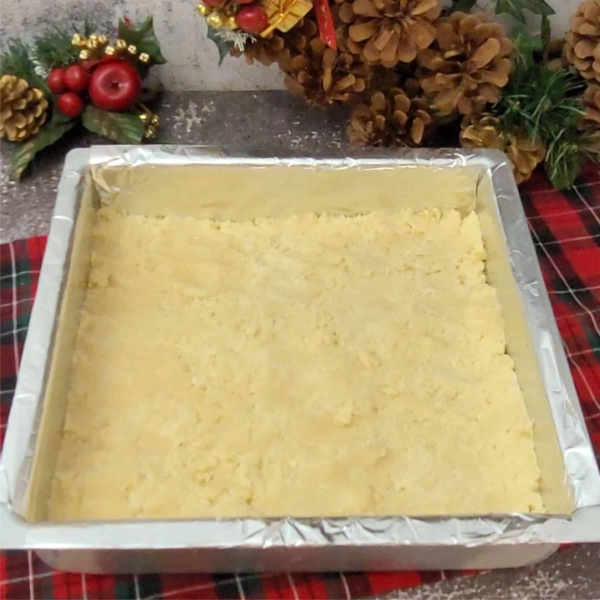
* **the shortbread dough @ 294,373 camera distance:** 56.3 cm
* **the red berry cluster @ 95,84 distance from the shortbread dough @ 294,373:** 21.0 cm
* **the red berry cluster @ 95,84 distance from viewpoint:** 63.4 cm
